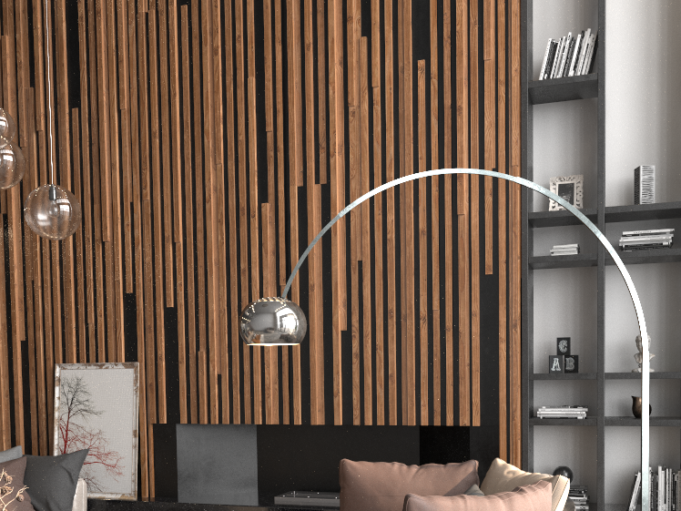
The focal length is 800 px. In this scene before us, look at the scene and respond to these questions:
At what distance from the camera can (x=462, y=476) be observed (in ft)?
13.2

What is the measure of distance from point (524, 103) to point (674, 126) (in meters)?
0.97

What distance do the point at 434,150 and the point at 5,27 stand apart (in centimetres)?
352

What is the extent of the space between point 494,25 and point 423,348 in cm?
203

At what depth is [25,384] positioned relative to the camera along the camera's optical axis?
614 centimetres

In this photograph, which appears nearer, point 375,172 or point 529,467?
point 529,467

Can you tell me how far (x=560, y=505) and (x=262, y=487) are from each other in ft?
10.1

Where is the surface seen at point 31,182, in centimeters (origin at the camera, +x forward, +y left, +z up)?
(629, 233, 53)

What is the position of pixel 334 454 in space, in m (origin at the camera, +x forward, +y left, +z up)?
(5.72, 0.05, -1.44)

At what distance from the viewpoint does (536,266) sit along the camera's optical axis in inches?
209

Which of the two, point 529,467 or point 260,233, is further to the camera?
point 260,233

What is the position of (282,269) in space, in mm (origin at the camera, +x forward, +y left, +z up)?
(5516, 393, -97)

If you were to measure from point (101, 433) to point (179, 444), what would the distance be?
0.60 m

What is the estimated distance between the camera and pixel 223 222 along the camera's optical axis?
5.72 m

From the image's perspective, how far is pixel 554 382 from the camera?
17.4 ft

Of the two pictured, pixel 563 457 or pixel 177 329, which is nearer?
pixel 563 457

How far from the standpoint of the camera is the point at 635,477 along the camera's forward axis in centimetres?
482

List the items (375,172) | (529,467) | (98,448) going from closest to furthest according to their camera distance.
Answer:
(529,467)
(375,172)
(98,448)

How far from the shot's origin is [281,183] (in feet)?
18.4

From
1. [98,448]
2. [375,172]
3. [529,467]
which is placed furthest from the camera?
[98,448]

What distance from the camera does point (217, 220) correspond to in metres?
5.75

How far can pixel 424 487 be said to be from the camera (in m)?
3.99

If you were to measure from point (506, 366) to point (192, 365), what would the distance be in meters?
2.22
